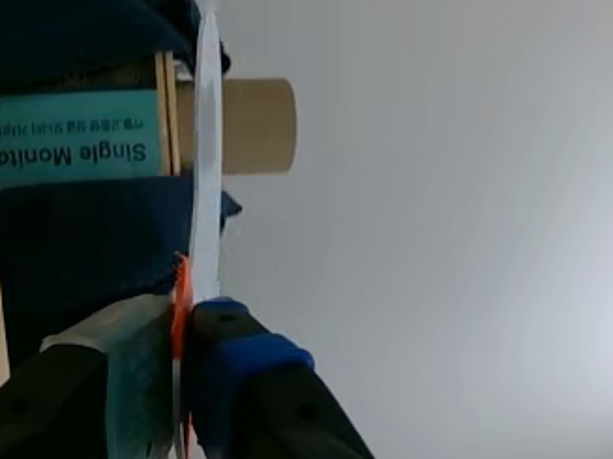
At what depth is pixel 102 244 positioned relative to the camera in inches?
21.22

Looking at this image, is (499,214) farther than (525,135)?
Yes

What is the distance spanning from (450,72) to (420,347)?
2.465 ft

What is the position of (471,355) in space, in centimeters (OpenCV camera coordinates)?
(37.7, 29.1, 169.7)

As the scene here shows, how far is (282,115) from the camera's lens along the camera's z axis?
0.604m

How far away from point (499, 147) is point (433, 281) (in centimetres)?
35.7

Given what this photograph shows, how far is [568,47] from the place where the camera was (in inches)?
42.78

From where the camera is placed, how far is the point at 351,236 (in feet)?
4.494

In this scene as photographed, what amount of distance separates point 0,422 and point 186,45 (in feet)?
1.707

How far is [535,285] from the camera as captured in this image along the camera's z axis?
1501 mm

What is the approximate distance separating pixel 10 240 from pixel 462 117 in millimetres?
810

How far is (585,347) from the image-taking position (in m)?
1.684

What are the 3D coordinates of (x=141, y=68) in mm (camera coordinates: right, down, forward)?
(-124, -120, 555)

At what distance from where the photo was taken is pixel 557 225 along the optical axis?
136.6cm

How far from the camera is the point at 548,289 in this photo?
1507 millimetres

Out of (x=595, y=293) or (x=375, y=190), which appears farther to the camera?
(x=595, y=293)

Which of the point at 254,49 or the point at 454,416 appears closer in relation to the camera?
the point at 254,49
